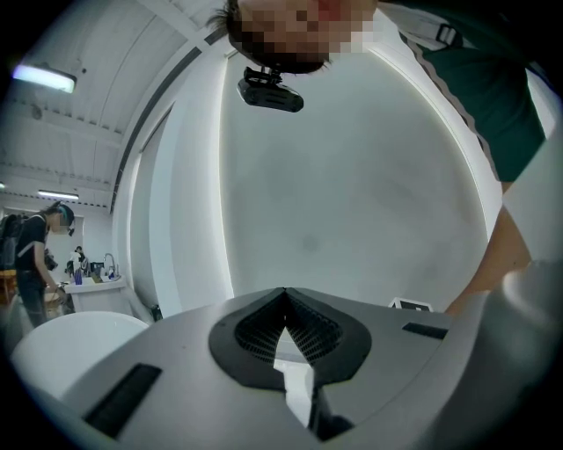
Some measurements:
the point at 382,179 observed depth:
9.8in
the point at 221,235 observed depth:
16.2in
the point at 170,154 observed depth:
12.9in
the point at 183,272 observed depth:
11.1in
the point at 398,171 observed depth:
9.0in
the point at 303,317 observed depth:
3.2in
